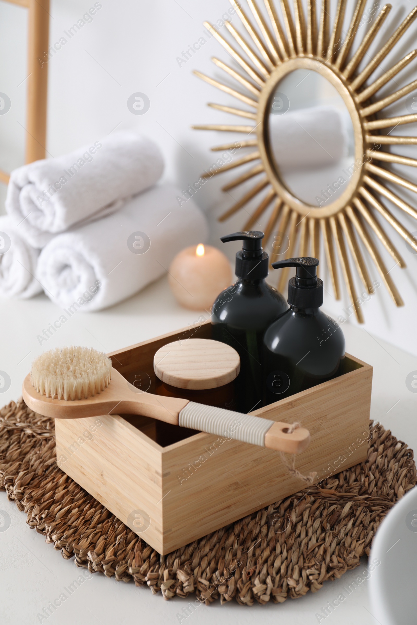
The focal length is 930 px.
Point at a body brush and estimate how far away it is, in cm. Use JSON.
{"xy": [114, 394], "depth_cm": 80.7}
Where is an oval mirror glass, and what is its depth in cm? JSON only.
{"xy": [310, 137], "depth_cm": 114.2}
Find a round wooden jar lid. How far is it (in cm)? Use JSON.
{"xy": [196, 364], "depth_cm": 83.1}
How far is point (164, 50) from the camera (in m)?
1.373
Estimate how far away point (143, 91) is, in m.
1.440
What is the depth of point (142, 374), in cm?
91.7
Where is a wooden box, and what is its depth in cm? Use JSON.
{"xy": [202, 459], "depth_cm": 78.1}
